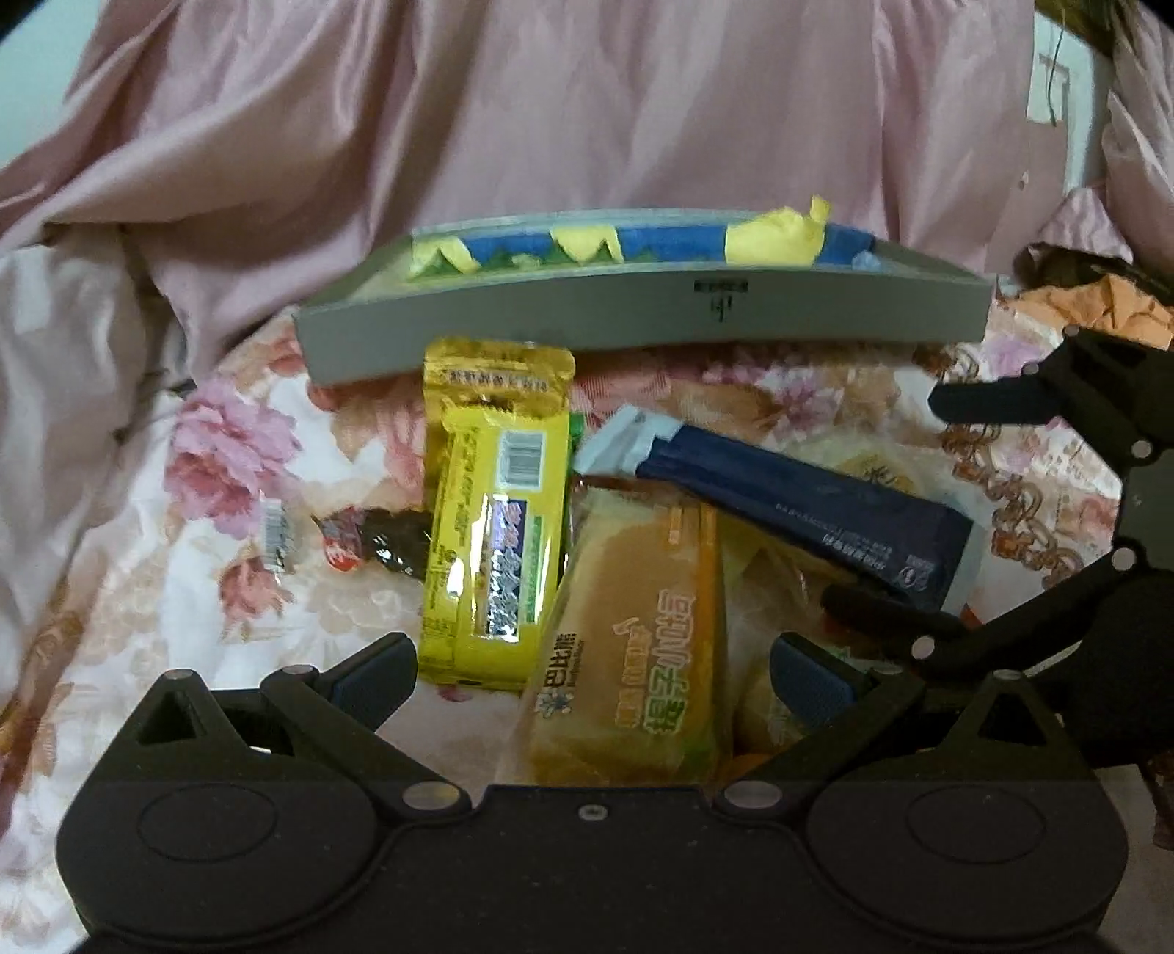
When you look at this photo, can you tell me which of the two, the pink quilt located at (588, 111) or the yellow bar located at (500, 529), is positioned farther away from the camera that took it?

The pink quilt.

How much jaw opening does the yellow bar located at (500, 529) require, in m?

0.050 m.

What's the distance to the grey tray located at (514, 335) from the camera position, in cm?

21.2 cm.

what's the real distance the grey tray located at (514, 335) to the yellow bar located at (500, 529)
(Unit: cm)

7.9 cm.

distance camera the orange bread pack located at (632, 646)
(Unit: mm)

141 mm.

